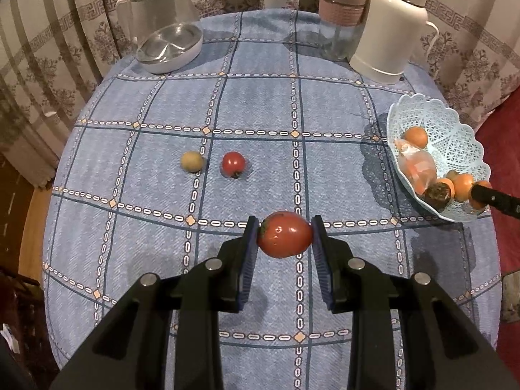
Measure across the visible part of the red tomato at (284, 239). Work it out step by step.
Real size ~ 2.5 cm
Edges: (280, 258), (291, 211)
Size in pixels = sqrt((291 - 280)**2 + (258 - 211)**2) = 48 px
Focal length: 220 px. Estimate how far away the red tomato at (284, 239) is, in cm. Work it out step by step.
Distance from the camera = focal length * real size / size in pixels = 220 * 2.5 / 48 = 11.5 cm
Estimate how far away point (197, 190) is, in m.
0.260
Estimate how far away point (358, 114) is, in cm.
33.8
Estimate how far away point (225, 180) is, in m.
0.270
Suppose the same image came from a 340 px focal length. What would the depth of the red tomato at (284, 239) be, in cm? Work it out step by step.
Distance from the camera = focal length * real size / size in pixels = 340 * 2.5 / 48 = 17.7 cm
